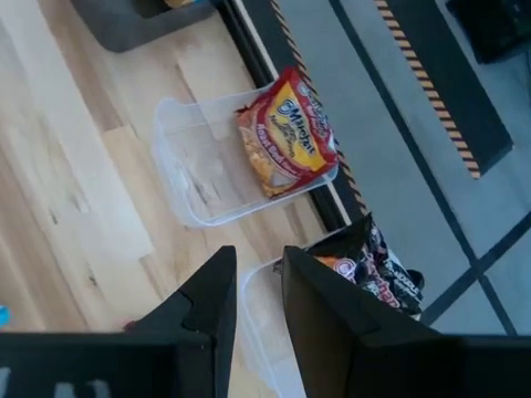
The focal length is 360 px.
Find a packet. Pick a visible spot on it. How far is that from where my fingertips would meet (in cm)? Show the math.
Where the fingertips would meet: pixel (261, 261), depth ≈ 10.9 cm
Packet: pixel (282, 123), depth ≈ 41.7 cm
Ahead = object depth − fingertip depth = 41.7 − 10.9 = 30.8 cm
Right of the fingertips ≈ 5.5 cm
Down from the fingertips ≈ -11.0 cm
Distance = √(ahead² + right² + down²) = √(30.8² + 5.5² + (-11.0)²) = 33.2 cm
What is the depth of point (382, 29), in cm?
190.9
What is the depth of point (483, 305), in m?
1.771
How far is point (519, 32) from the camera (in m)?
1.975
